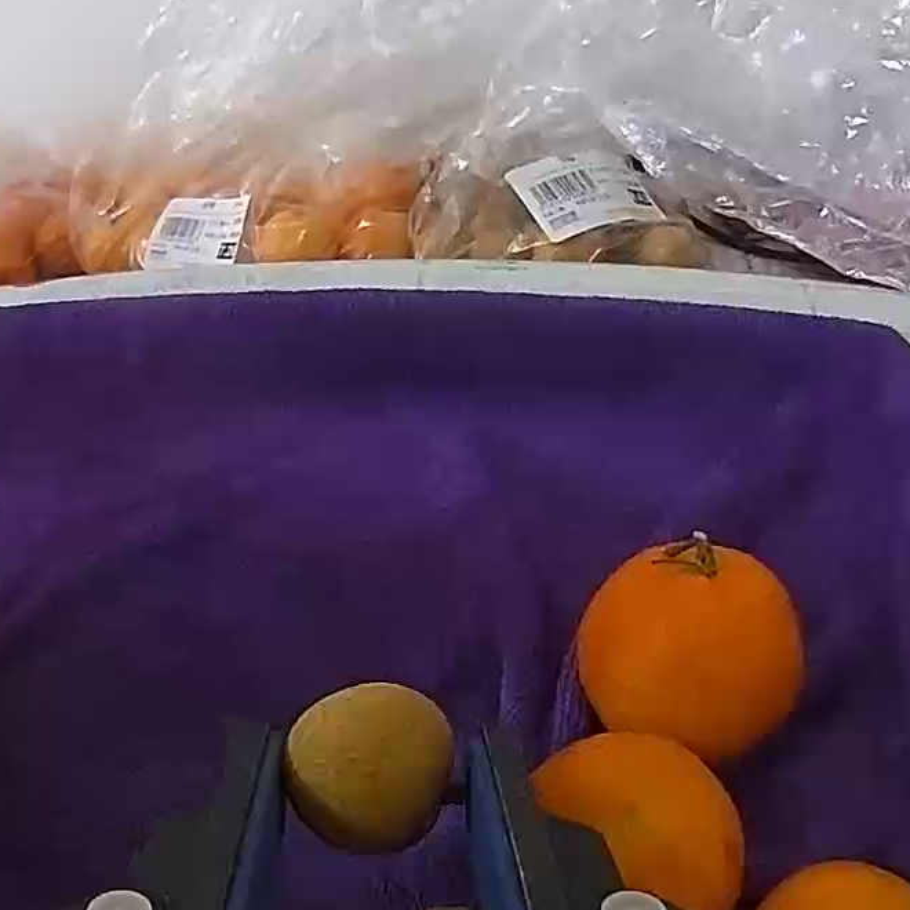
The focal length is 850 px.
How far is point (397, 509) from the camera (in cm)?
21.5
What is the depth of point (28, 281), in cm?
37.4
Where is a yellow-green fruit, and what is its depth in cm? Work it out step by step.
Position in the image: (370, 752)
Edges: (369, 683), (369, 851)
Apparent size = 851 − 683 = 168 px
Physical size ≈ 2.4 cm
Distance from the camera = focal length × physical size / apparent size = 850 × 2.4 / 168 = 12.1 cm
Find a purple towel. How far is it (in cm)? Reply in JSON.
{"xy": [239, 502], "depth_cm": 23.0}
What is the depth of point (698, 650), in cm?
13.5
